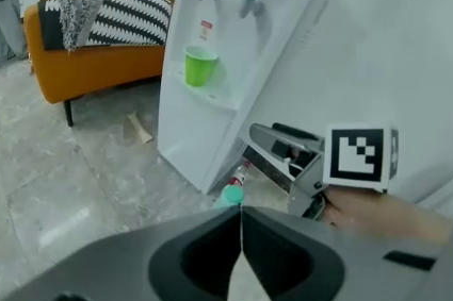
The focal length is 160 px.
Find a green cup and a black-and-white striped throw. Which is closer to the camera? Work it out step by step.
Green cup: pixel (203, 67), depth ≈ 32.7 cm
Black-and-white striped throw: pixel (129, 16), depth ≈ 47.5 cm
Compare the depths: 32.7 < 47.5
Closer: green cup
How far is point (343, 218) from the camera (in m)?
0.169
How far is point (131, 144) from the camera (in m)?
0.660
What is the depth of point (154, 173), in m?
0.615
